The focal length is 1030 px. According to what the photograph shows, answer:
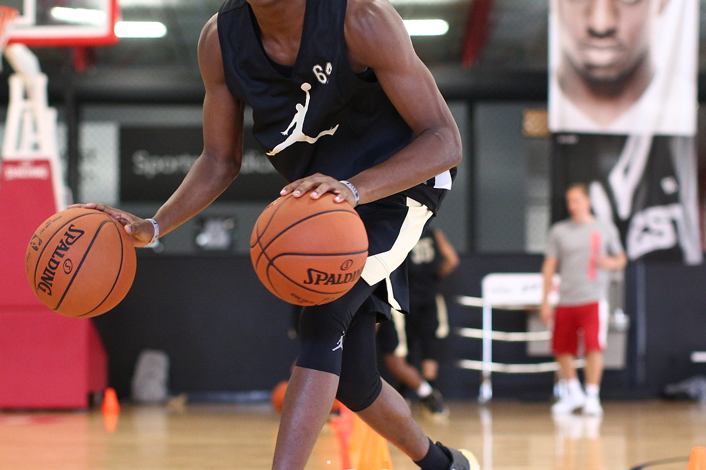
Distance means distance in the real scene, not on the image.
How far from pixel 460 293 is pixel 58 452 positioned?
4694 mm

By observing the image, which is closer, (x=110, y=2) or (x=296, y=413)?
(x=296, y=413)

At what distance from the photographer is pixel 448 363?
29.3 ft

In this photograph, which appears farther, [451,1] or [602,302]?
[451,1]

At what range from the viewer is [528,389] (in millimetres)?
8940

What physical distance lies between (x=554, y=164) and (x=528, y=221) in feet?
29.0

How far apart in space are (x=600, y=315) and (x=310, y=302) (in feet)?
19.3

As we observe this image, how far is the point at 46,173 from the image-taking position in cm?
805

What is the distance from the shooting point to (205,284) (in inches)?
353

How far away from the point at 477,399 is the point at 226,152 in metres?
6.72

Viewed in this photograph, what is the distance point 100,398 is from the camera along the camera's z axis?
8427 millimetres

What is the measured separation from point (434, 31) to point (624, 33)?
6810mm

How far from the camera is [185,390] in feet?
29.2

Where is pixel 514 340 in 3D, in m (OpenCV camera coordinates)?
(1.40, 0.92, 8.93)

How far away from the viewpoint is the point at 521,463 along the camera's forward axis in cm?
460

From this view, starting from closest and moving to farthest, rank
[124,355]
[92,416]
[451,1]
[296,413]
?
1. [296,413]
2. [92,416]
3. [124,355]
4. [451,1]

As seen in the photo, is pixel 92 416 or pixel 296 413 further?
pixel 92 416

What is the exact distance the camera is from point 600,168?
889 cm

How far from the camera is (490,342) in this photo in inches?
352

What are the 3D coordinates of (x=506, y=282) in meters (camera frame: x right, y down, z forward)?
(1.33, 0.41, 8.96)

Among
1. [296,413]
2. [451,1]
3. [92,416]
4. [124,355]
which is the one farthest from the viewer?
[451,1]

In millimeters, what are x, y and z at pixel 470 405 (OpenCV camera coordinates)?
(971, 1408, 8451)

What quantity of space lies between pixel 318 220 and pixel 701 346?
7.79 meters
